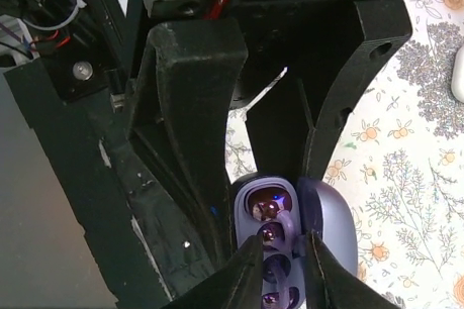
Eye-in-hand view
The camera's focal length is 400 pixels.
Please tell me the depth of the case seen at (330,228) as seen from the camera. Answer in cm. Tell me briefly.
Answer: 14.5 centimetres, roughly.
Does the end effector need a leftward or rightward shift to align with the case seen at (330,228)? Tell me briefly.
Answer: Right for the case seen at (330,228).
